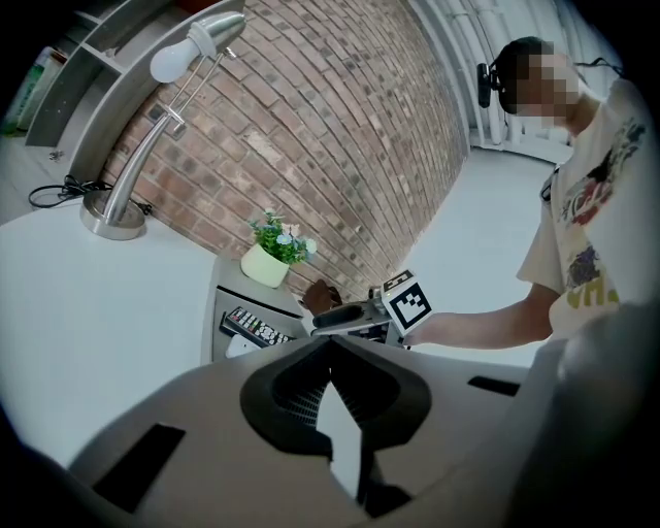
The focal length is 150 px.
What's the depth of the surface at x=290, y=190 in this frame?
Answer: roughly 47.1 centimetres
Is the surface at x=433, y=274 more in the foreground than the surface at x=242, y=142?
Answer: nope
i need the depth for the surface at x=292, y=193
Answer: roughly 47.9 centimetres
